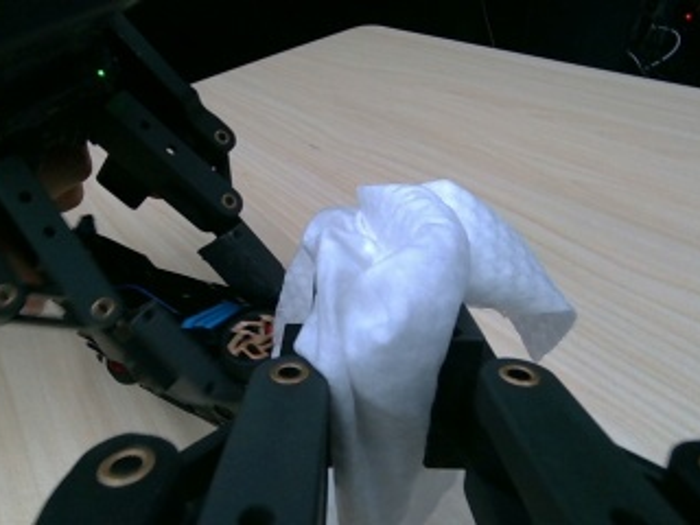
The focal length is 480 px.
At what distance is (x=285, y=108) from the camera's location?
42.8 centimetres

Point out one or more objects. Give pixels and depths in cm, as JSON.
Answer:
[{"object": "white wipe", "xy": [390, 296], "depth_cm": 7.4}]

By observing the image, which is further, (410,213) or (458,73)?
(458,73)

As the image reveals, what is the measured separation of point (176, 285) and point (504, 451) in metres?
0.128

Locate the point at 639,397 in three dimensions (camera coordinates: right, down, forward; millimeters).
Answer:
(110, 51, 185)

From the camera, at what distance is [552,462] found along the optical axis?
0.054 metres

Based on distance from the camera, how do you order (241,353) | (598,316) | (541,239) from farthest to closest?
(541,239) > (598,316) > (241,353)

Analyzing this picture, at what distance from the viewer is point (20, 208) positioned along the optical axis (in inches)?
4.50

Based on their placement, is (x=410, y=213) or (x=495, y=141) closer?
(x=410, y=213)

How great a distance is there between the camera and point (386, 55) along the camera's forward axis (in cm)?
51.2

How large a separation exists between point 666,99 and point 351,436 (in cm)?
41.2

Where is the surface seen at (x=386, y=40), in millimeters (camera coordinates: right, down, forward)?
(41, -258, 553)

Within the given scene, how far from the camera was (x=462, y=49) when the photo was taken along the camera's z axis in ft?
1.655

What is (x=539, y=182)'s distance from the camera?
300 mm

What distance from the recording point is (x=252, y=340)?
0.139m

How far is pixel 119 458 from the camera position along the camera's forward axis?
0.055 metres

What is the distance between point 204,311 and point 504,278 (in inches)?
3.84

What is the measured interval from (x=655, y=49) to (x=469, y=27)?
0.615 metres
